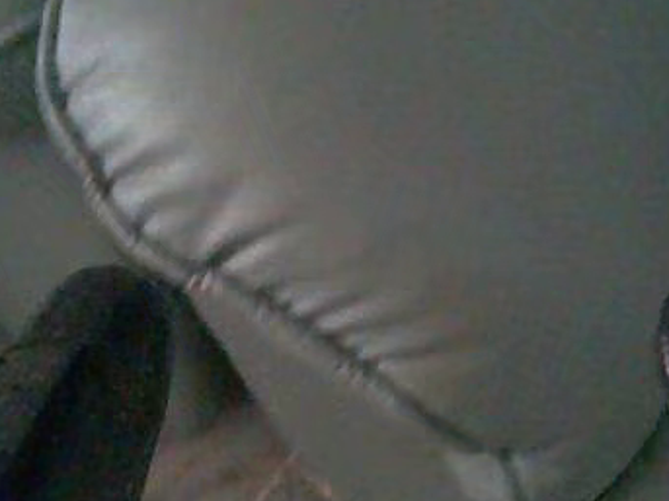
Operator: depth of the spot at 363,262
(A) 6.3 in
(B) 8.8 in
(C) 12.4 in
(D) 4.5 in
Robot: (B) 8.8 in
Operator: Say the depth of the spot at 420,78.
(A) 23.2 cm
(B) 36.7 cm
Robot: (A) 23.2 cm
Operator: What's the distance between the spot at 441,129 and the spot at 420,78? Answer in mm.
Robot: 17 mm
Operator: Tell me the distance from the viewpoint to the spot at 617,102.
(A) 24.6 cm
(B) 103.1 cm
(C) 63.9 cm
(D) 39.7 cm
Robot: (A) 24.6 cm
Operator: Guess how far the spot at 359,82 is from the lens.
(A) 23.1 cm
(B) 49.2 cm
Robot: (A) 23.1 cm
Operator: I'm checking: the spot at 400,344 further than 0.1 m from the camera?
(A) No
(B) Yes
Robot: (B) Yes
